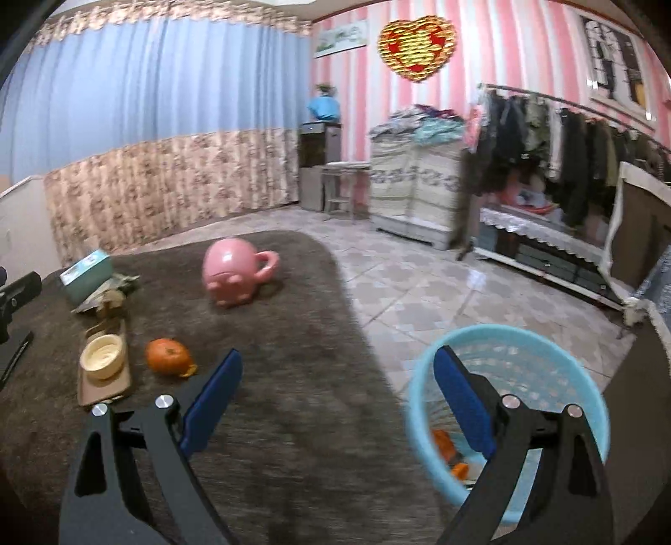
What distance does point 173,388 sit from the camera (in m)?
0.191

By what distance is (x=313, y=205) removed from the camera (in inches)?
111.96

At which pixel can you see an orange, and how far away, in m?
(168, 356), 0.198 m

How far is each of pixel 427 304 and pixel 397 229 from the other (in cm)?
98.2

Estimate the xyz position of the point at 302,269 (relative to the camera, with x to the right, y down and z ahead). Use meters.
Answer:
(-0.052, -0.008, 0.395)

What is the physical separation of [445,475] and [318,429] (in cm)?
10.2

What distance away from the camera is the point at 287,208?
294.8cm

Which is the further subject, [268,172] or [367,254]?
[268,172]

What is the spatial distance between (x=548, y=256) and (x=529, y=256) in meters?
0.157

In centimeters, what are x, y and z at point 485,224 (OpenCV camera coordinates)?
(109.5, -37.1, 166.5)

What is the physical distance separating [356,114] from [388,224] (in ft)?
4.495

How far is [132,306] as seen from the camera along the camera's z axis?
0.295m

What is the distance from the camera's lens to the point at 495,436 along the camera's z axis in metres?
0.054

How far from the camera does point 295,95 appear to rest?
249.2 centimetres

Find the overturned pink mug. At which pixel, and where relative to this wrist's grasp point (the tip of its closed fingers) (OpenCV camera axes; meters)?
(235, 273), offset (-0.123, -0.039, 0.165)

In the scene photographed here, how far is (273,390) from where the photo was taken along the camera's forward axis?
0.667 ft

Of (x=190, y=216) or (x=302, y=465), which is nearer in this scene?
(x=302, y=465)

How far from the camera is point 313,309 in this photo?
1.012 ft

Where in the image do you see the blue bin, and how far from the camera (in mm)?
(545,377), 241 mm
